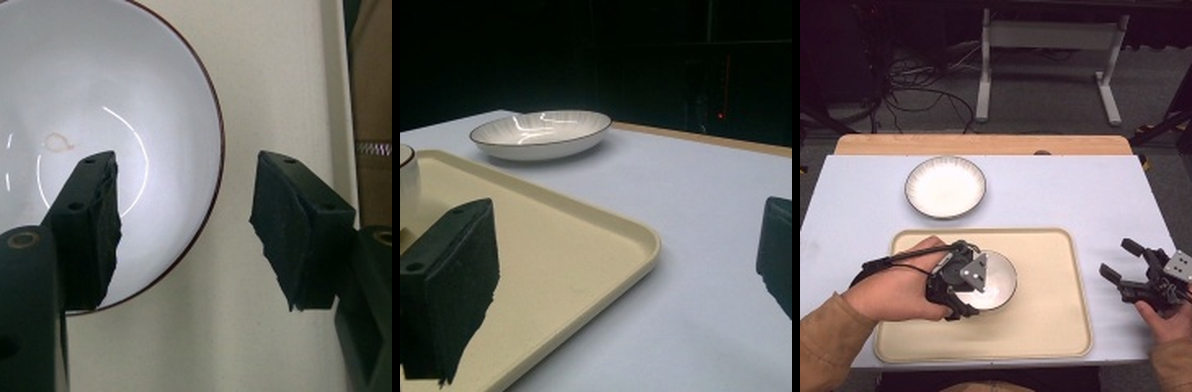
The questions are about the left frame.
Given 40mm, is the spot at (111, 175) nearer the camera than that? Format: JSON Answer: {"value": false}
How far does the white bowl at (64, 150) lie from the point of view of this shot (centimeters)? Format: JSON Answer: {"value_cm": 17.8}
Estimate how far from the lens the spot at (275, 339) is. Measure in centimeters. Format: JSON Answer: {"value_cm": 17.8}
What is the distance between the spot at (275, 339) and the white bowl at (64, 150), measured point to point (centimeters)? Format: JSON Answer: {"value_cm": 14.2}
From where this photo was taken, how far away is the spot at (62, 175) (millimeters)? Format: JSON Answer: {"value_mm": 177}
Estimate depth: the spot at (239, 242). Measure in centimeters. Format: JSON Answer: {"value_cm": 18.0}
